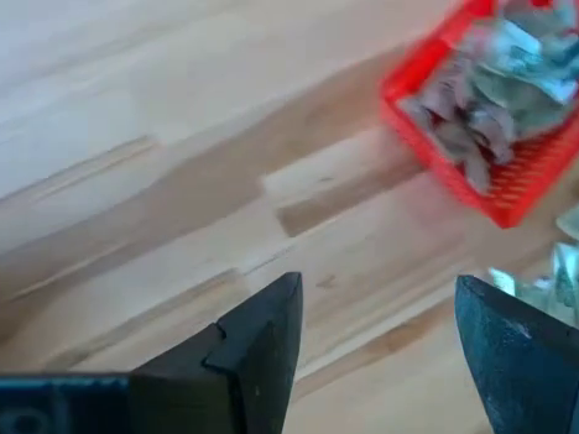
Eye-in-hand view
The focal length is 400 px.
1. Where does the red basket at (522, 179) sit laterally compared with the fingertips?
101 millimetres to the right
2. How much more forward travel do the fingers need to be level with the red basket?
154 millimetres
